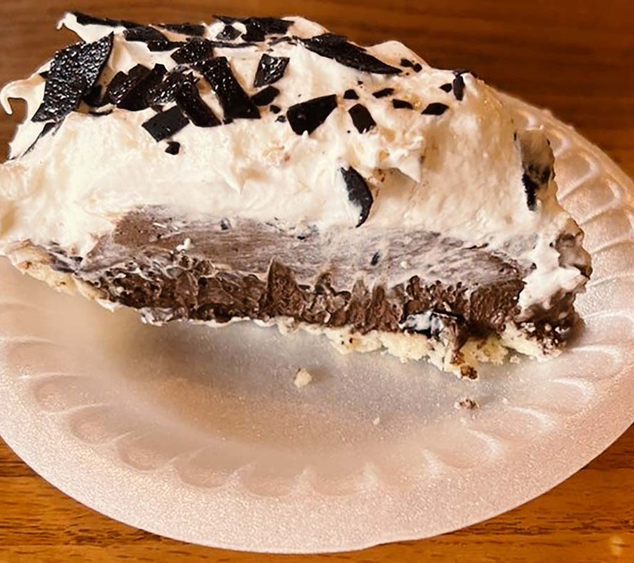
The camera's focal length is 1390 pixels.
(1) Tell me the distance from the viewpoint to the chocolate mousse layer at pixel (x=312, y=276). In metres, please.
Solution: 0.310
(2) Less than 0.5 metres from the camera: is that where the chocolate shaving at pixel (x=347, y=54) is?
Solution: Yes.
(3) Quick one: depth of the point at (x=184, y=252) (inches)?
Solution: 12.1
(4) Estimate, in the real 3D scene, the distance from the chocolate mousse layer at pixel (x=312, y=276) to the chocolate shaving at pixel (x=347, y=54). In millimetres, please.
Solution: 50
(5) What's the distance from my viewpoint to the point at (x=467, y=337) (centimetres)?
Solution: 31.6
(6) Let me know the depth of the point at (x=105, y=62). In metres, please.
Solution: 0.301
